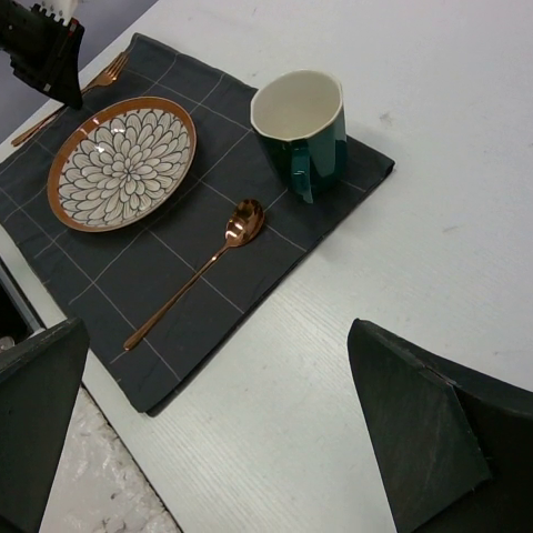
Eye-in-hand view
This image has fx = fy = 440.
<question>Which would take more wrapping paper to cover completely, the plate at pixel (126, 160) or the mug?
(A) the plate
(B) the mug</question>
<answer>A</answer>
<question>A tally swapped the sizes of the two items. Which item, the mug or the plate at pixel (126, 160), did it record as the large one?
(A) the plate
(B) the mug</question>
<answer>B</answer>
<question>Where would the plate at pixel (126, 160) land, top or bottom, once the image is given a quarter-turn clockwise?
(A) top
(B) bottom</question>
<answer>A</answer>
